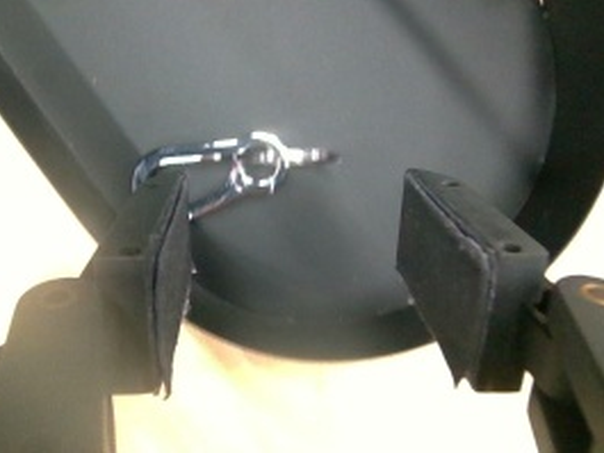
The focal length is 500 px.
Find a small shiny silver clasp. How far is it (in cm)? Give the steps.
Location: (258, 151)
Opposite edges: (229, 139), (238, 197)
Size in pixels = √((238 - 229)² + (197 - 139)²) = 59 px
Real size ≈ 1.9 cm
Distance = focal length · real size / size in pixels = 500 · 1.9 / 59 = 16.1 cm
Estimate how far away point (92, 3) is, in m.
0.155
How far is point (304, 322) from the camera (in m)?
0.155
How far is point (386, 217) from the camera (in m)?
0.158
